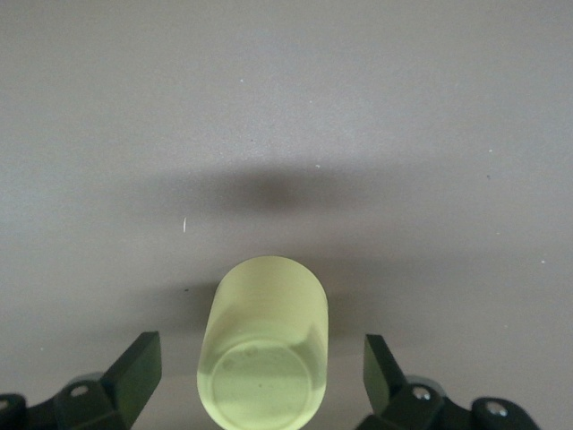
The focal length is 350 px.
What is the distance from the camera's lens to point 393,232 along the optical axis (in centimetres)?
22.5

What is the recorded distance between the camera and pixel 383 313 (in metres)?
0.232

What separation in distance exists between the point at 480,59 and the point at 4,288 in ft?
1.118

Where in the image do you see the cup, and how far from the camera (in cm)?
(264, 340), 14.4 cm

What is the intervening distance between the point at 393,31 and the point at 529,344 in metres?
0.226

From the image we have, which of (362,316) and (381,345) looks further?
(362,316)

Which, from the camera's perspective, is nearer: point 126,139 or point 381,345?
point 381,345

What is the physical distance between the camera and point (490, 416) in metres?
0.094

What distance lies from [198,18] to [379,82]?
0.385ft

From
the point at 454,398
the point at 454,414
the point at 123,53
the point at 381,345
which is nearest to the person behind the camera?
the point at 454,414

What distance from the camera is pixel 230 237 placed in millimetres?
225

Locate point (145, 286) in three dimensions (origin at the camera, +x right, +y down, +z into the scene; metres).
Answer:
(-0.095, 0.046, 0.229)

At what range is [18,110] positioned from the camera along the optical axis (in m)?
0.215

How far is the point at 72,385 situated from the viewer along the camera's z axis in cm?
10.8

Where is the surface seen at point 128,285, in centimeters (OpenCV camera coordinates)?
(-10.6, 4.6, 22.9)

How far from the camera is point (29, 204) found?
0.222 metres

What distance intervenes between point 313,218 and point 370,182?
0.140ft

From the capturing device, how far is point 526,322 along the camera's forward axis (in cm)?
23.3
